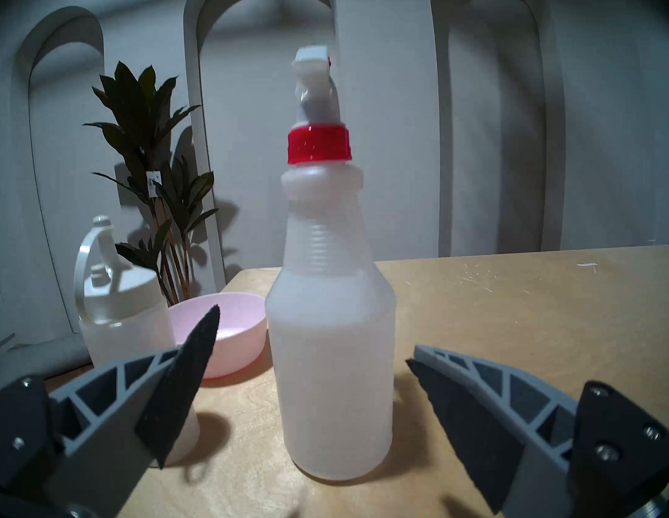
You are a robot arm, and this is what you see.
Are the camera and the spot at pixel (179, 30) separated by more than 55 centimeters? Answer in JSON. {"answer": true}
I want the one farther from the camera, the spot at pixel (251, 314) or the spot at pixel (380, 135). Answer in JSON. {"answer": "spot at pixel (380, 135)"}
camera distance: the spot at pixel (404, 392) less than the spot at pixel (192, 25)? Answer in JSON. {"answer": true}
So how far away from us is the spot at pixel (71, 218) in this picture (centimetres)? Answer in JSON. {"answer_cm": 170}
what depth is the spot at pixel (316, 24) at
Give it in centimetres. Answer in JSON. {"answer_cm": 154}
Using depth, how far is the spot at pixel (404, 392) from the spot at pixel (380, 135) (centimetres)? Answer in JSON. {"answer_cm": 151}
